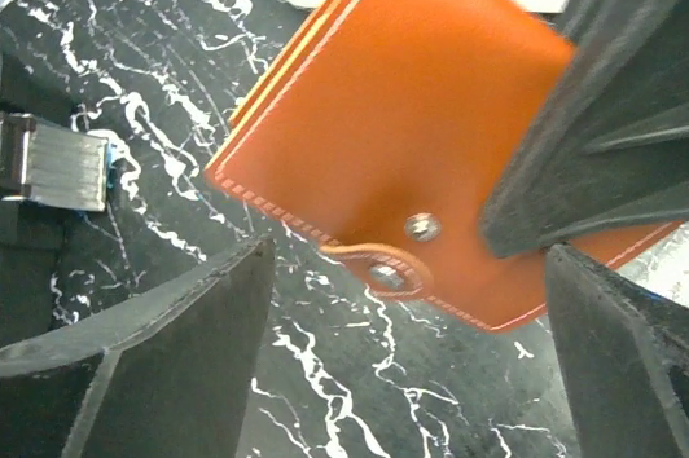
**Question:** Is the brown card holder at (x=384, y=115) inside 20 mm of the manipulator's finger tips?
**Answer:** no

